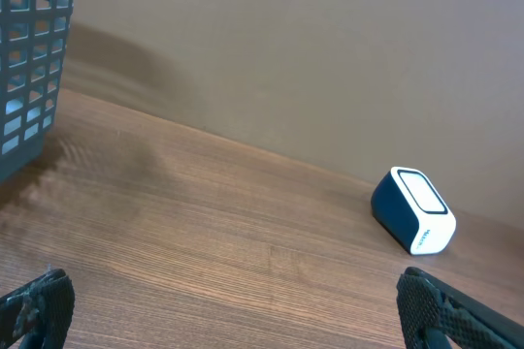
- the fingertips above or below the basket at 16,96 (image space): below
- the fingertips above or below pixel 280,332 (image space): above
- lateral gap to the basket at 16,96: 8 in to the left
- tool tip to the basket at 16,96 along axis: 9 in
